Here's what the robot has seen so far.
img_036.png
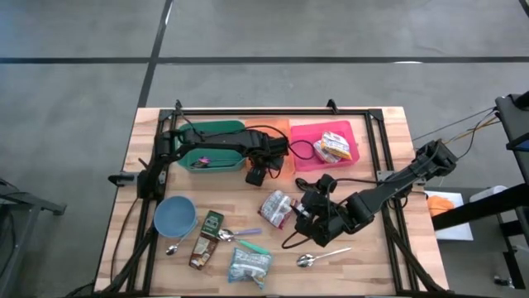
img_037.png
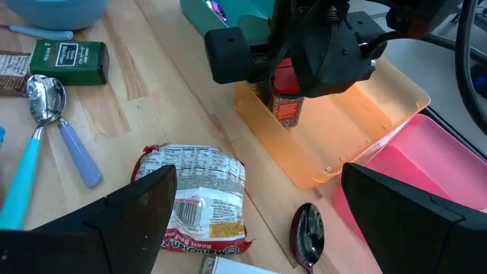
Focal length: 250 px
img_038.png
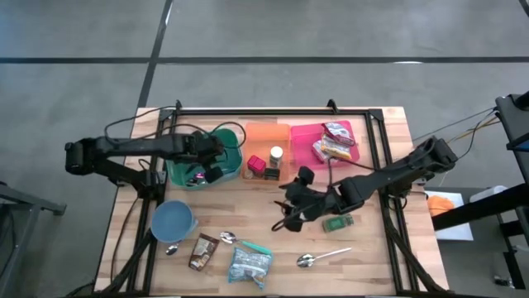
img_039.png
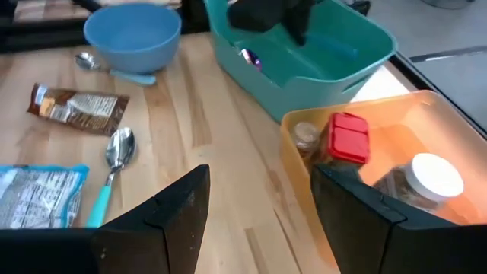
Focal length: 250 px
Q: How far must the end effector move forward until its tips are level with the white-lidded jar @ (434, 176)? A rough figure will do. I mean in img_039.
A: 10 cm
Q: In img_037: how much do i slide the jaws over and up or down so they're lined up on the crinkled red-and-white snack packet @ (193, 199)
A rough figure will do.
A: 6 cm left, 9 cm down
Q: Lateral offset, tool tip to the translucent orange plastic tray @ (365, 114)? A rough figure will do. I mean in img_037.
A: 20 cm right
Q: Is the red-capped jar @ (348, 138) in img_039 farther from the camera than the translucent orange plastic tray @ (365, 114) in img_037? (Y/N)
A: N
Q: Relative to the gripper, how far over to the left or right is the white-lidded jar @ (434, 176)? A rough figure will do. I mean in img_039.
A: 17 cm right
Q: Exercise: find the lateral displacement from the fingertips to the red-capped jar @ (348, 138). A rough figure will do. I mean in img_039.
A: 11 cm right
